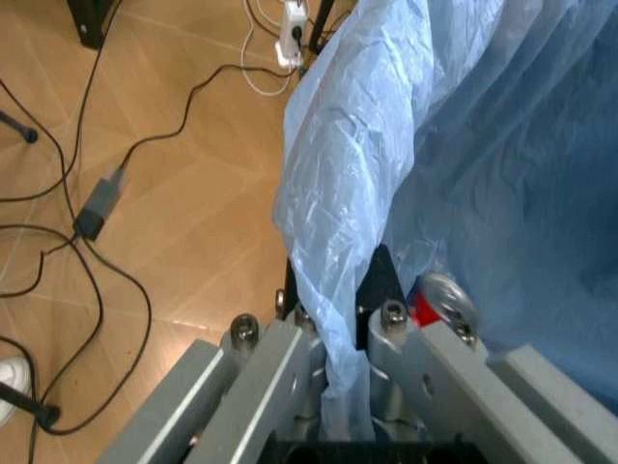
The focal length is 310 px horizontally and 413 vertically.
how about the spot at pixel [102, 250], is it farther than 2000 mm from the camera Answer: no
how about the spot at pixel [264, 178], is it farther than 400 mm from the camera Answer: yes
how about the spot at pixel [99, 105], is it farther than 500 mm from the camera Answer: yes
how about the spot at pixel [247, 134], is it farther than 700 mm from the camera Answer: yes
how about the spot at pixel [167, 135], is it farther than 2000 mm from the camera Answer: no
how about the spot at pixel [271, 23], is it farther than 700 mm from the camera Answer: yes
